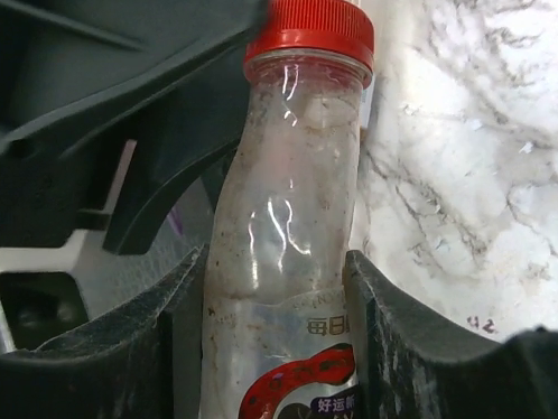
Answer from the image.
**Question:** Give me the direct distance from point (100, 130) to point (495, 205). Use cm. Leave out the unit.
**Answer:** 27.7

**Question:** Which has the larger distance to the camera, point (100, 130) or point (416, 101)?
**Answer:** point (416, 101)

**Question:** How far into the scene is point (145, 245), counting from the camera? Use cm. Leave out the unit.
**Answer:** 21.0

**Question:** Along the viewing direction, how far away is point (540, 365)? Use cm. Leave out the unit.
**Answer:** 3.2

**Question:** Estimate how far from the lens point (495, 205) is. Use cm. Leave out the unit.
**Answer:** 31.1

